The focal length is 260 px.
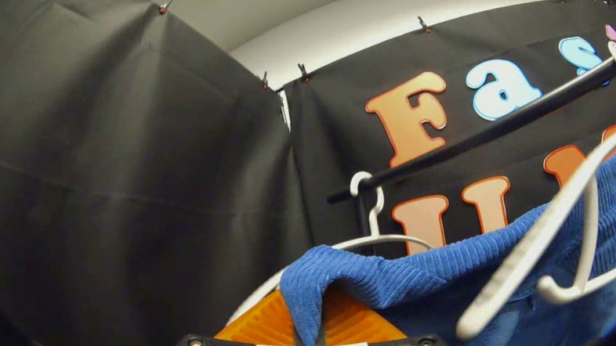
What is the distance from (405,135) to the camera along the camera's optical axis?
727mm

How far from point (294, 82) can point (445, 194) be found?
2.775 ft

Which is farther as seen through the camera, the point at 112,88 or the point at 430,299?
the point at 112,88

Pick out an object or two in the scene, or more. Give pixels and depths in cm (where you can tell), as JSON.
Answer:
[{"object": "blue garment", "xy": [439, 272], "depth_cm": 10.8}, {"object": "dark rail", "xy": [501, 123]}, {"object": "white hanger", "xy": [545, 229]}]

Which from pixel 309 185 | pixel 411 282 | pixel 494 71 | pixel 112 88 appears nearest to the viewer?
pixel 411 282

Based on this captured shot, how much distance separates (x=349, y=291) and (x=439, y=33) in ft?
3.30

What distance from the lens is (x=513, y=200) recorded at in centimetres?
47.6

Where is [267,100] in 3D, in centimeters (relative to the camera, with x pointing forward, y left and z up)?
(100.8, 17.2, 34.6)

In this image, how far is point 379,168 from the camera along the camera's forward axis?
2.472ft

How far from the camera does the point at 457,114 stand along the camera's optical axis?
25.11 inches

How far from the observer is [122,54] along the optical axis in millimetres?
382

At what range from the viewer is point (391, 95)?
786 millimetres

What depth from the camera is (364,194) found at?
0.32 meters

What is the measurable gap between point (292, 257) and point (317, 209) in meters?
0.20

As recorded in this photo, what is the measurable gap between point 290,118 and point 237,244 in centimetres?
66.1

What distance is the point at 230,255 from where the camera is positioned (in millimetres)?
536

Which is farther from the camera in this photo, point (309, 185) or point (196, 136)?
point (309, 185)

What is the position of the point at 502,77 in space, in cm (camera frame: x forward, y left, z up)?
(53.7, -59.6, 32.0)
